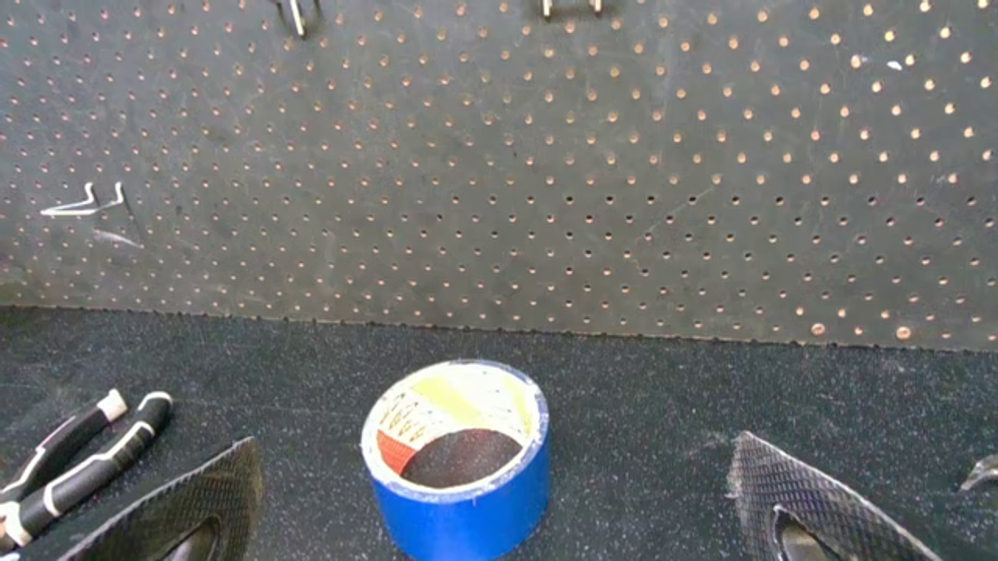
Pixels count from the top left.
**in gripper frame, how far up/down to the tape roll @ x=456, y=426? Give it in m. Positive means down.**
+0.143

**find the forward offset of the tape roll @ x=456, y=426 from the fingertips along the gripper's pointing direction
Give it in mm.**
153

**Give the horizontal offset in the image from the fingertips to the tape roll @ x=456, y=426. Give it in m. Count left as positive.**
+0.027

